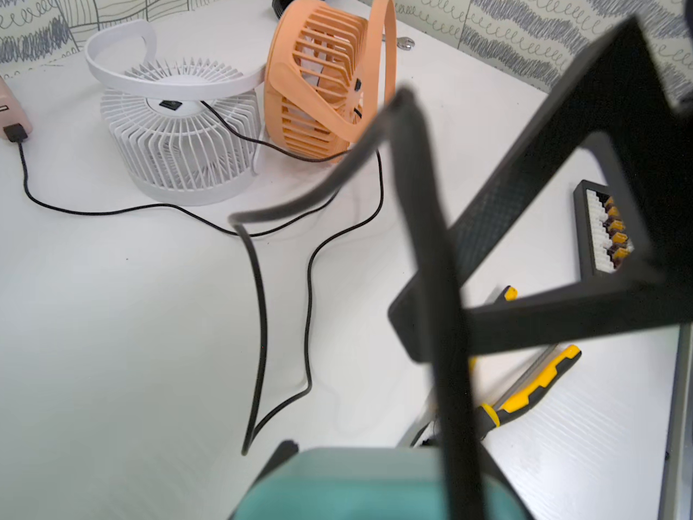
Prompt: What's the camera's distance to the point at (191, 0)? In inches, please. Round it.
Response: 23

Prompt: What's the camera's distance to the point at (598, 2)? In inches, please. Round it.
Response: 17

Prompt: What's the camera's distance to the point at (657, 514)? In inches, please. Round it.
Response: 9

